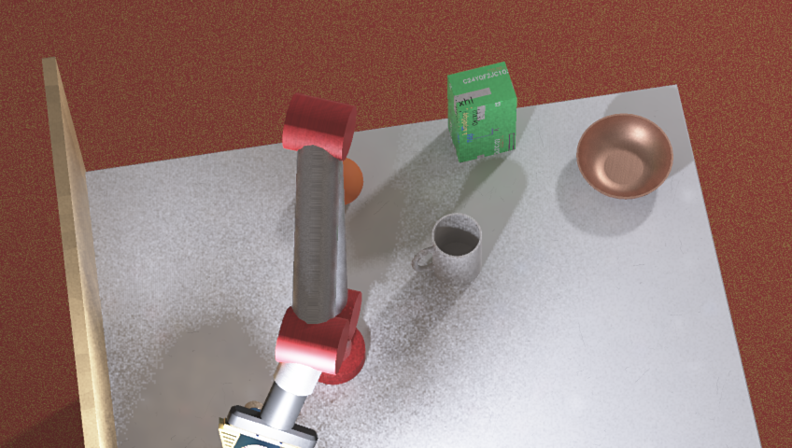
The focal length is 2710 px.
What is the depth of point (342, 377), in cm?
410.0
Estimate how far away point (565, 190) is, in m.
4.264
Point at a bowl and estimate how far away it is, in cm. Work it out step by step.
Location: (625, 156)
Edge pixels: (592, 123), (657, 188)
Size in pixels = √((657 − 592)² + (188 − 123)²) = 92 px
True size ≈ 14.6 cm
Depth = focal length × true size ÷ size in pixels = 2710 × 14.6 ÷ 92 = 430.1 cm
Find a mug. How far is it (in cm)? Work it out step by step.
Location: (454, 250)
Edge pixels: (440, 279), (467, 215)
Size in pixels = √((467 − 440)² + (279 − 215)²) = 69 px
True size ≈ 11.2 cm
Depth = focal length × true size ÷ size in pixels = 2710 × 11.2 ÷ 69 = 439.9 cm
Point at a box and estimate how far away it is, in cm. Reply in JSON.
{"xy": [482, 112], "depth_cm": 416.4}
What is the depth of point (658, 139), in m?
4.270
